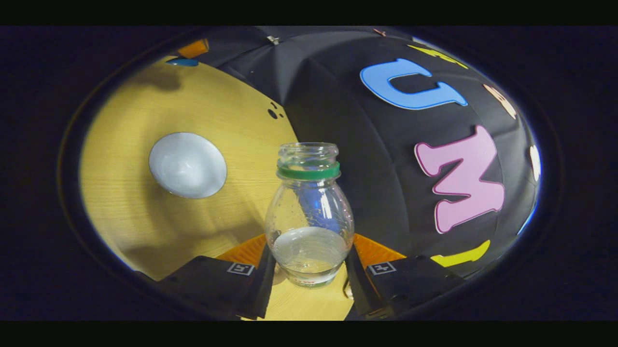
Operator: What is the depth value of the spot at x=398, y=244? No need to be exact. Spell it out.
Robot: forty-six centimetres
Operator: Give an estimate of the distance between the spot at x=356, y=284 and the spot at x=264, y=272. No need to be exact. Spell it out.
Robot: six centimetres
Operator: Work out how far the spot at x=394, y=177 is from the camera's viewpoint. No need to be exact. Spell it out.
Robot: forty-six centimetres
Operator: The spot at x=313, y=241 is how far from the camera? No need to be exact. Spell it out.
Robot: nine centimetres
Operator: quick check: the spot at x=356, y=284 or the spot at x=349, y=247 closer to cam?
Robot: the spot at x=356, y=284
Operator: I'd like the distance from the camera to the spot at x=273, y=219. No need to be exact. Spell it out.
Robot: ten centimetres
Operator: Estimate, in the real 3D scene, the distance from the spot at x=273, y=219 to the spot at x=394, y=177. No need to be exact. Spell it out.
Robot: forty-nine centimetres
